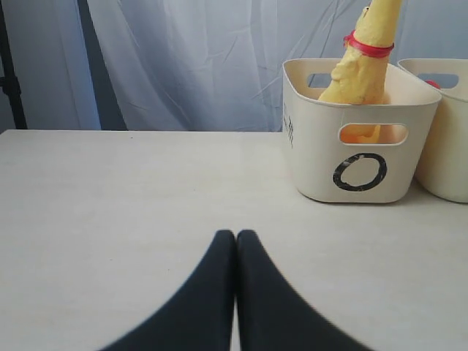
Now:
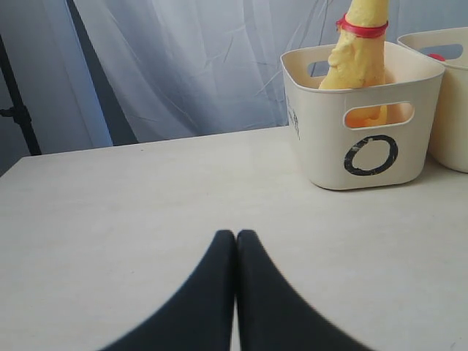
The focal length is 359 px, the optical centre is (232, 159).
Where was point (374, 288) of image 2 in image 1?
[349, 302]
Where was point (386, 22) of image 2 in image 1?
[392, 44]
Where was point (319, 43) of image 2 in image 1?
[321, 55]
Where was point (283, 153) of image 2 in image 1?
[273, 158]
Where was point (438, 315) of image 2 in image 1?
[409, 336]
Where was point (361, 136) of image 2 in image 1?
[353, 152]
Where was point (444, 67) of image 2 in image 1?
[441, 95]
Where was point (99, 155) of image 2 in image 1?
[87, 137]
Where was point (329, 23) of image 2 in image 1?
[333, 37]
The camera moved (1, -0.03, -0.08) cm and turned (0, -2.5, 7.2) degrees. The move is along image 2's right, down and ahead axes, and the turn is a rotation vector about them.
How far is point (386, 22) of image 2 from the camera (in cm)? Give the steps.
In image 1: (392, 44)
Lens distortion: small
Corrected for the turn = (392, 44) rotated by (0, 2.5, -7.2) degrees = (395, 21)
Parallax in x = 395 − 386 = 9 px, too small to triangulate
Estimated depth ≈ 39.8 cm
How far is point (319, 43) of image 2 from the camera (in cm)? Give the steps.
In image 1: (321, 55)
Lens distortion: small
Corrected for the turn = (321, 55) rotated by (0, 2.5, -7.2) degrees = (324, 42)
Parallax in x = 324 − 319 = 5 px, too small to triangulate
Estimated depth ≈ 79.6 cm
